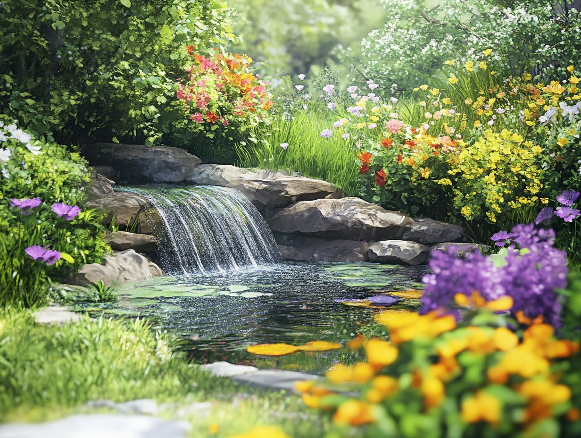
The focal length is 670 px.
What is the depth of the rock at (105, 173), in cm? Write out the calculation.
Opposite edges: (91, 166), (116, 177)
True size ≈ 36.2 cm
Size in the image = sqrt((116 - 91)^2 + (177 - 166)^2) = 27 px
Depth = focal length * true size / size in the image = 670 * 36.2 / 27 = 898.3 cm
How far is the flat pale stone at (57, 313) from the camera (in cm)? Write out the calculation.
Opposite edges: (33, 315), (80, 315)
True size ≈ 31.8 cm
Size in the image = 80 - 33 = 47 px
Depth = focal length * true size / size in the image = 670 * 31.8 / 47 = 453.3 cm
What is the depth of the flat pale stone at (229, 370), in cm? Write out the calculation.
Opposite edges: (201, 365), (255, 371)
True size ≈ 28.2 cm
Size in the image = sqrt((255 - 201)^2 + (371 - 365)^2) = 54 px
Depth = focal length * true size / size in the image = 670 * 28.2 / 54 = 349.9 cm
